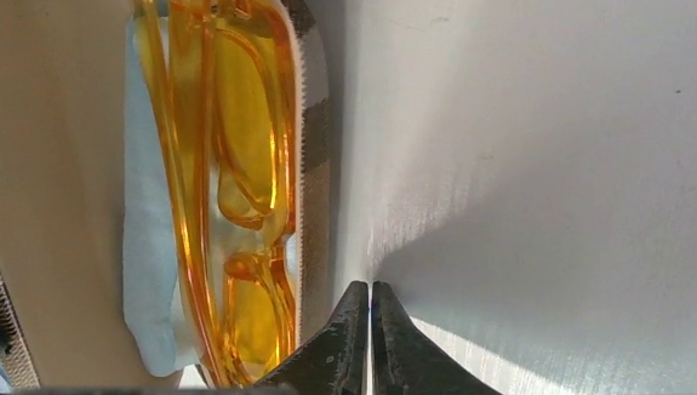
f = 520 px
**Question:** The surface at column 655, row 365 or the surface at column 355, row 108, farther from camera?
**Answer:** surface at column 355, row 108

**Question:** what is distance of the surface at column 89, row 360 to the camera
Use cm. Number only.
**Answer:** 14.7

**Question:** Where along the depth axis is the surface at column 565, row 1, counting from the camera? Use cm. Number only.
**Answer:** 9.6

